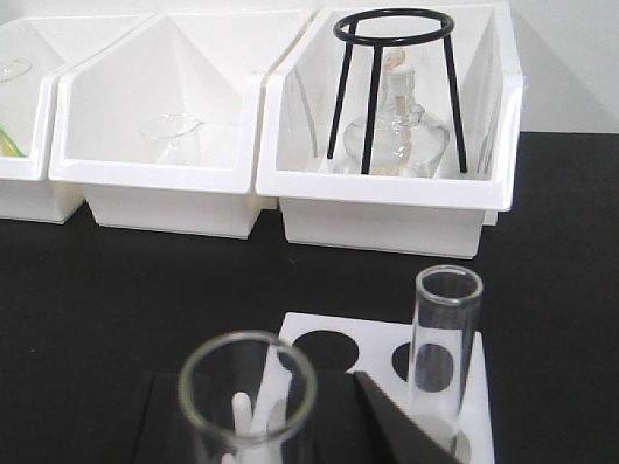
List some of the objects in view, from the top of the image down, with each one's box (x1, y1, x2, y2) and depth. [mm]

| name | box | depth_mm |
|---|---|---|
| white plastic bin | [257, 4, 523, 258] | 361 |
| white plastic bin | [49, 11, 313, 238] | 569 |
| clear glass flask | [343, 65, 450, 178] | 424 |

